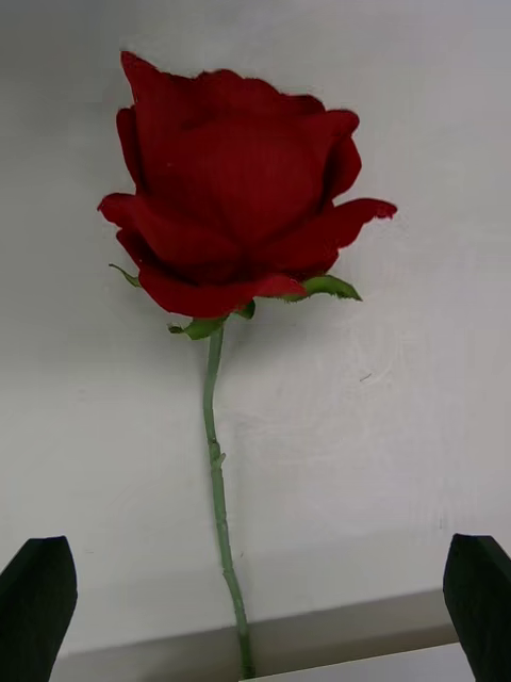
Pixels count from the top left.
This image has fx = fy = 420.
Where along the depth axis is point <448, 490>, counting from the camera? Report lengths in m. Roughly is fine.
It's about 0.21 meters away.
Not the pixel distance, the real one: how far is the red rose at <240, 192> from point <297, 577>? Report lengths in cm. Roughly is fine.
Around 20 centimeters.
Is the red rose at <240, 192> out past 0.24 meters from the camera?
Nope.
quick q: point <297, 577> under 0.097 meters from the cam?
Nope.
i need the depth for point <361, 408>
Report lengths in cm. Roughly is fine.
Around 19 centimeters.
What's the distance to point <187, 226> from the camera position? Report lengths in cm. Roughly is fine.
Approximately 11 centimeters.
